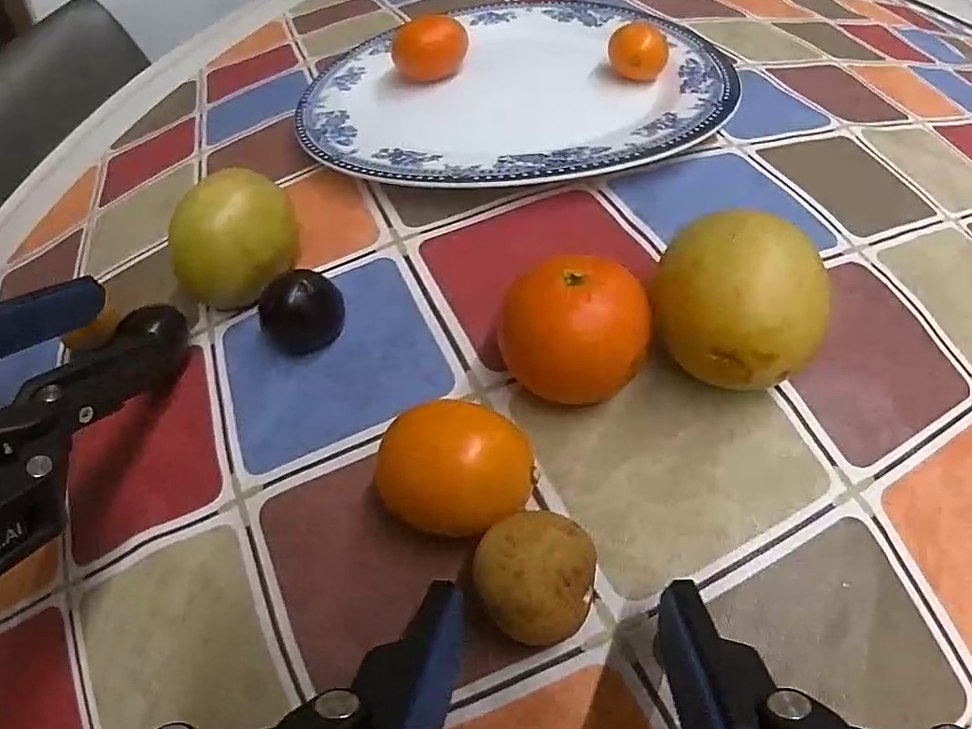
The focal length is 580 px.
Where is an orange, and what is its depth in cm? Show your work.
Pixel: (451, 461)
Edges: (379, 450), (530, 487)
Size in pixels = sqrt((530 - 379)^2 + (487 - 450)^2) = 155 px
Actual size: about 3.5 cm
Distance = focal length * actual size / size in pixels = 580 * 3.5 / 155 = 13.1 cm
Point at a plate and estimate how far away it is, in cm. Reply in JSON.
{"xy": [534, 107], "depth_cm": 23.3}
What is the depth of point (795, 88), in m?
0.260
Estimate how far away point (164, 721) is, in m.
0.114
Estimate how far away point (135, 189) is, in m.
0.234
